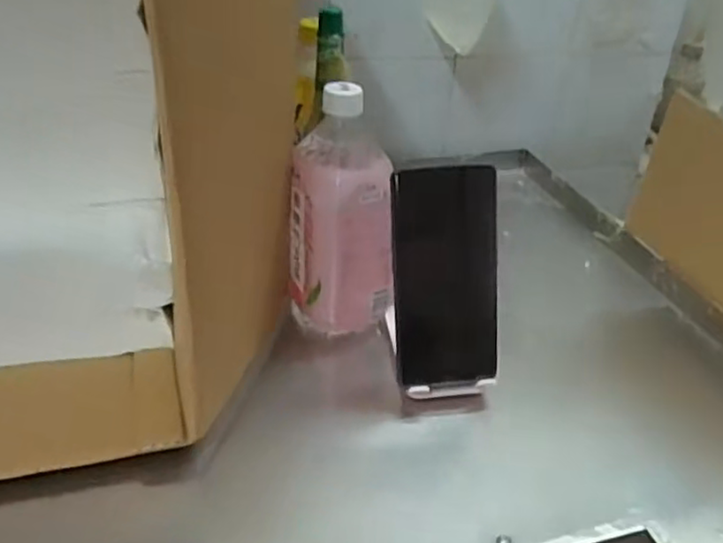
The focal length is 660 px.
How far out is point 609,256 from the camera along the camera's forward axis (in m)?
0.670

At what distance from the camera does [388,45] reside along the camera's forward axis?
73.4cm

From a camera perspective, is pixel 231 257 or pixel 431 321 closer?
pixel 231 257

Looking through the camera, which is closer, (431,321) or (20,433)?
(431,321)

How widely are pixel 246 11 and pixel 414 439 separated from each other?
0.421 metres

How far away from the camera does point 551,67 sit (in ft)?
2.618

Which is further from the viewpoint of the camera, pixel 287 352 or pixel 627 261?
pixel 627 261

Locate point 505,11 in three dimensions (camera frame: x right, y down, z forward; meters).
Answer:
(0.163, -0.295, 0.745)

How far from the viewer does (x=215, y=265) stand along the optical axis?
0.404 m

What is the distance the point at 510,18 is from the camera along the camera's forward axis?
751 millimetres

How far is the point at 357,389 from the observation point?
60.1 centimetres

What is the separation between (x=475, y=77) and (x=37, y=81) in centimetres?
48.2

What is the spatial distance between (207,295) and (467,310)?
0.629 ft

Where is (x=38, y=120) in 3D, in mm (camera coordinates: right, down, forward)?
(-344, -161, 698)

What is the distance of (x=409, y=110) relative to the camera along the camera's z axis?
0.781 meters

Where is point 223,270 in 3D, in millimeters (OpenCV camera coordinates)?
(-88, -1, 416)

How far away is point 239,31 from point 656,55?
66.3 centimetres

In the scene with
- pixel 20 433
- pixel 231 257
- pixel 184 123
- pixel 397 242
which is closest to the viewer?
pixel 184 123

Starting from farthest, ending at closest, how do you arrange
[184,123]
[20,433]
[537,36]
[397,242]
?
1. [537,36]
2. [20,433]
3. [397,242]
4. [184,123]

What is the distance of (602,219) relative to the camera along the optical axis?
0.696m

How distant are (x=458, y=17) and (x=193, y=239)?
1.463 ft

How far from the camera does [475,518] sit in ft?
2.063

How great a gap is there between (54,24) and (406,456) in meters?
0.564
